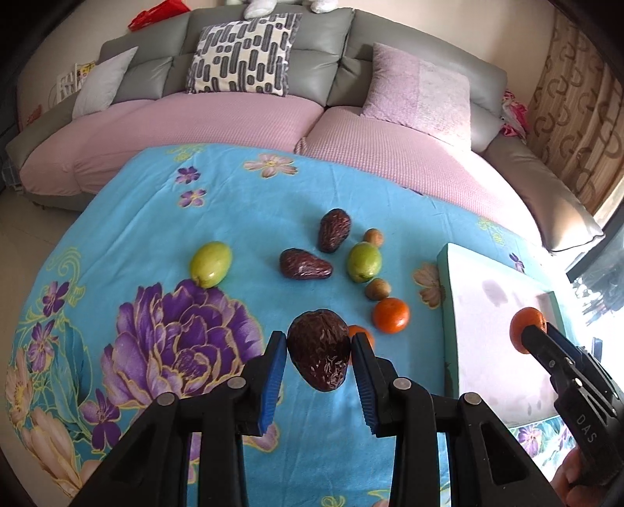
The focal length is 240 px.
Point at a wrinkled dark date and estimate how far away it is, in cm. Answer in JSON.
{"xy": [317, 340], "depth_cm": 11.9}
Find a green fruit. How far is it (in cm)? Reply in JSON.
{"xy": [211, 263], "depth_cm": 21.1}
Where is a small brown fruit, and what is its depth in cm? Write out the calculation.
Location: (378, 289)
Edge pixels: (369, 298), (386, 281)
Span in the image = √((386 - 369)² + (298 - 281)²) = 24 px
True span ≈ 2.5 cm
Depth = focal length × true span / span in the image = 240 × 2.5 / 24 = 25.0 cm
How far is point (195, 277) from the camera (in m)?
0.209
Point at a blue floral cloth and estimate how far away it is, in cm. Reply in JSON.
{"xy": [116, 328], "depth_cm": 17.1}
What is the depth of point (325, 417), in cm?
17.3
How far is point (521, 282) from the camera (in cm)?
29.5
